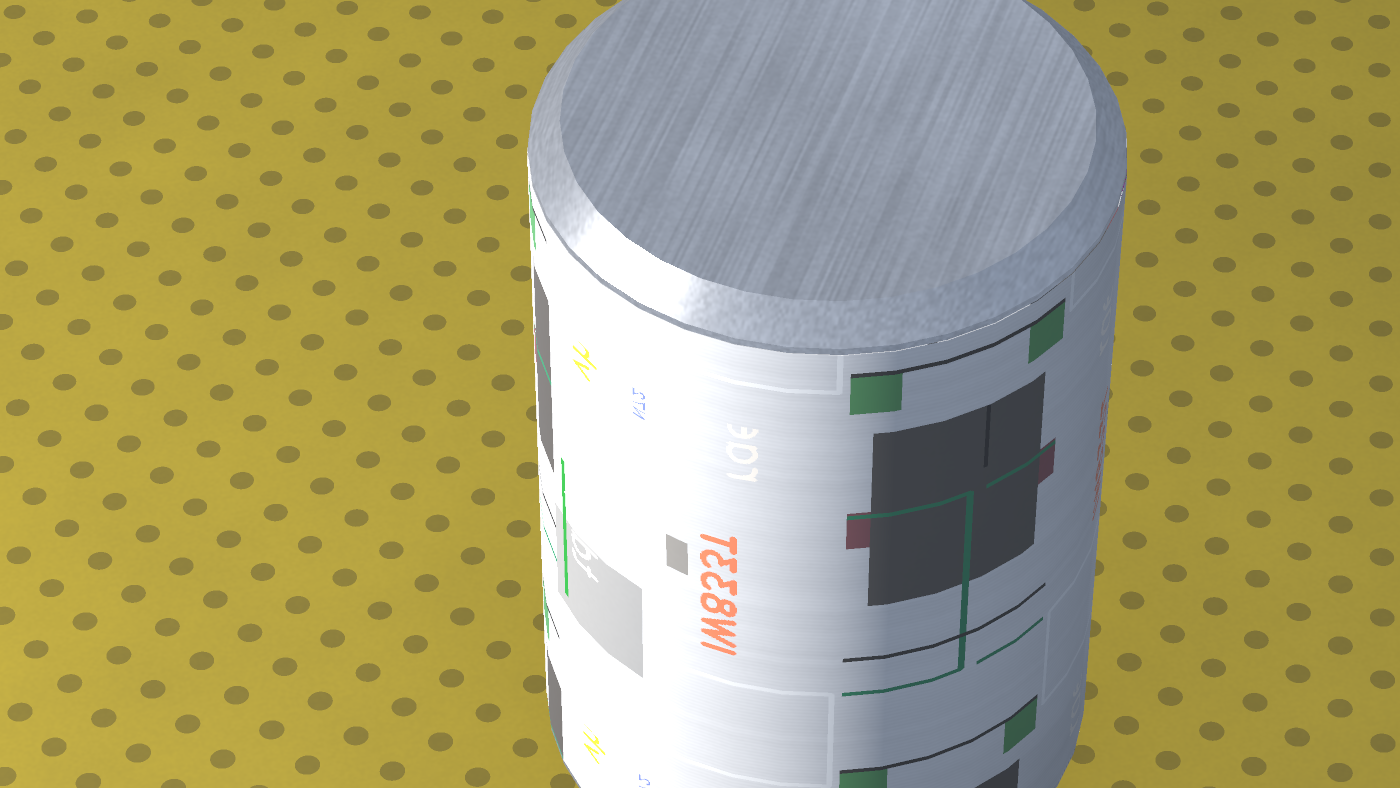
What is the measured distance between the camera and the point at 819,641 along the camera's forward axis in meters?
0.62

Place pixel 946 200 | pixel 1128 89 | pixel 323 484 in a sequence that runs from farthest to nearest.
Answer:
pixel 1128 89 > pixel 323 484 > pixel 946 200

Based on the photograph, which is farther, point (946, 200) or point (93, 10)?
point (93, 10)

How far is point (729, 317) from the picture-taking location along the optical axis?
58.2 cm

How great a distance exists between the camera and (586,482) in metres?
0.62

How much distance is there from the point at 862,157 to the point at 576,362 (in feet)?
0.14

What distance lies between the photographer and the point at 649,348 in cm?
59.1

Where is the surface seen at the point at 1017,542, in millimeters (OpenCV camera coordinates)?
(40, 19, 617)

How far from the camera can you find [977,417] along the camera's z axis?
59.5cm

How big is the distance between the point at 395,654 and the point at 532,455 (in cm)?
4.3

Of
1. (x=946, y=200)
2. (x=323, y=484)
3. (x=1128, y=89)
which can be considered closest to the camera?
(x=946, y=200)

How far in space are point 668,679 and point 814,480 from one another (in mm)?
47

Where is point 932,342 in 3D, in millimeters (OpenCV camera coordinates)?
(28, -6, 583)

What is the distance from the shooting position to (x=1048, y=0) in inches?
31.05

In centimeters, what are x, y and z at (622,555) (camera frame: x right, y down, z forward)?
(-1.0, 2.0, 62.1)

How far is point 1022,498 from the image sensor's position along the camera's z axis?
2.007 ft

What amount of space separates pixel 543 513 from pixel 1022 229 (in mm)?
87

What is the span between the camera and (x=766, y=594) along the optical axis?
0.61 meters

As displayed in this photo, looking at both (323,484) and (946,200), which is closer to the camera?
(946,200)

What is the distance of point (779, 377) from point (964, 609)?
51 millimetres

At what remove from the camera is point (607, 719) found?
64.7cm

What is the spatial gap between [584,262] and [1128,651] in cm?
13.3
